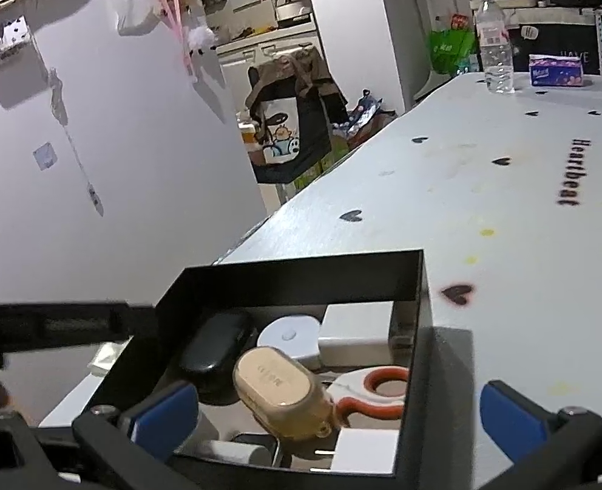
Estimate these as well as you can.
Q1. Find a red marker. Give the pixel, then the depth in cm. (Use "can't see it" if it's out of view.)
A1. can't see it

Q2. So how far is the spot at 132,195 from the spot at 598,332 (cm)? No need to be exact.
A2. About 118 centimetres

Q3. Give a pixel on the round white case, and its distance along the optical axis in cm. (Use "can't see it" if it's out of view.)
A3. 288,335, 34 centimetres

Q4. Give a pixel on a black open-topped box, and its distance along the optical axis in cm. (Use "can't see it" if it's out of view.)
A4. 419,334, 24 centimetres

